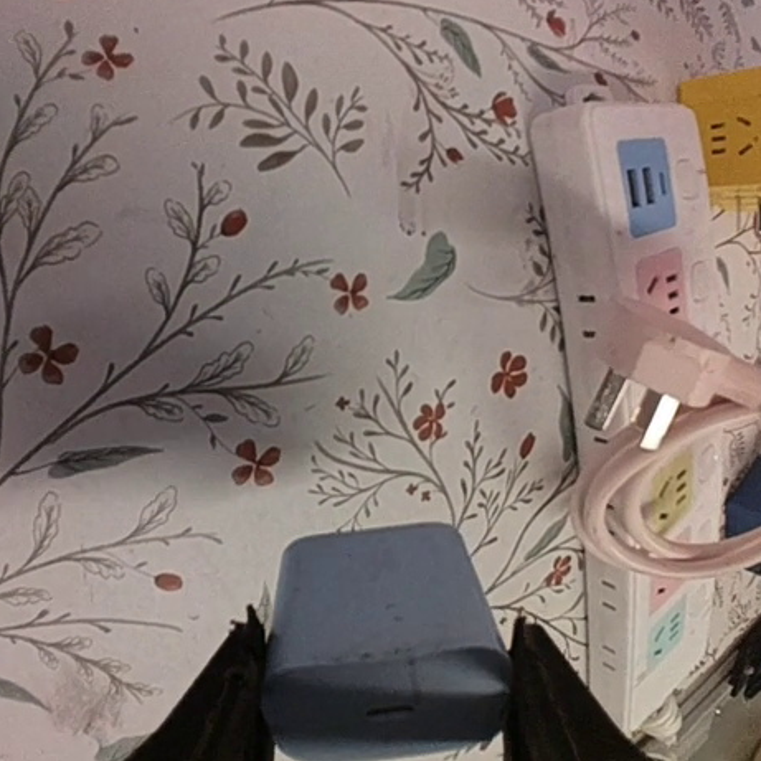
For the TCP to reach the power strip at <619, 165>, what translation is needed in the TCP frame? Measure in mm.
77 millimetres right; 75 millimetres up; 119 millimetres forward

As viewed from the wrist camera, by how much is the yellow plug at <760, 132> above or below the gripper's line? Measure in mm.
96 millimetres up

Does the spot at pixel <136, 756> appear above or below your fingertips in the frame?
below

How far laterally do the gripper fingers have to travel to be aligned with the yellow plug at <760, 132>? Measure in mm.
165 millimetres right

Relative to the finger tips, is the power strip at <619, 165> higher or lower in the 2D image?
higher

